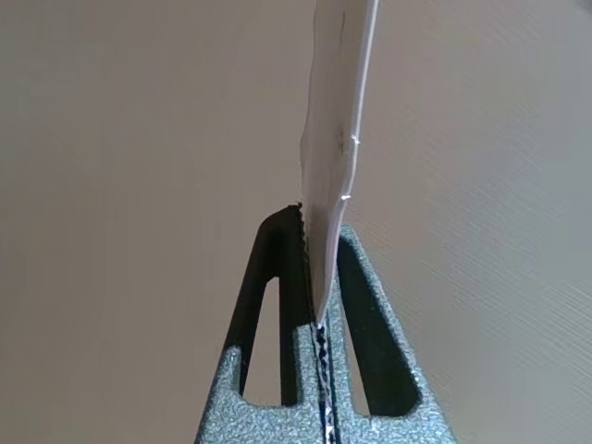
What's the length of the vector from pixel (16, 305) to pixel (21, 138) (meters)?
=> 0.14 meters
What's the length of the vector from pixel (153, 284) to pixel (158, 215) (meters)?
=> 0.04 meters
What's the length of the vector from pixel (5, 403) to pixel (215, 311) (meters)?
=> 0.32 meters
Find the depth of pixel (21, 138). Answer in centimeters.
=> 48 centimeters
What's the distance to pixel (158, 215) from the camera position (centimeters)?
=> 33 centimeters
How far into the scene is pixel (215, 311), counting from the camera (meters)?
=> 0.30 meters
